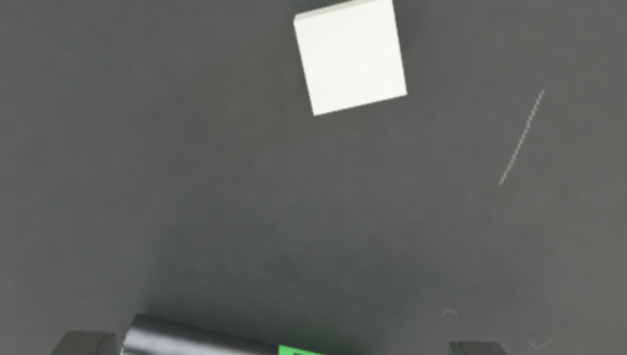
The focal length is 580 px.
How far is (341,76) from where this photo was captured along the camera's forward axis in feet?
0.395

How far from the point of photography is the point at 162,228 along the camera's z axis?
0.498 ft

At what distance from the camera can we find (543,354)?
165 mm

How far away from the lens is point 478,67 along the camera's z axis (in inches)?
5.49

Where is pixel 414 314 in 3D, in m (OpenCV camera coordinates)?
(0.027, 0.037, 0.161)

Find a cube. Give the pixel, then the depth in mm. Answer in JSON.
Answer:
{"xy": [351, 53], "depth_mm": 119}

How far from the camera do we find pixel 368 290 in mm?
158

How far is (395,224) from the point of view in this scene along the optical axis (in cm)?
15.2

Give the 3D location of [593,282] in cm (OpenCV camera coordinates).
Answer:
(7.3, 2.8, 15.8)

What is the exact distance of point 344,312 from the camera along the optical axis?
0.526 ft

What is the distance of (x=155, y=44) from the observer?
0.448ft
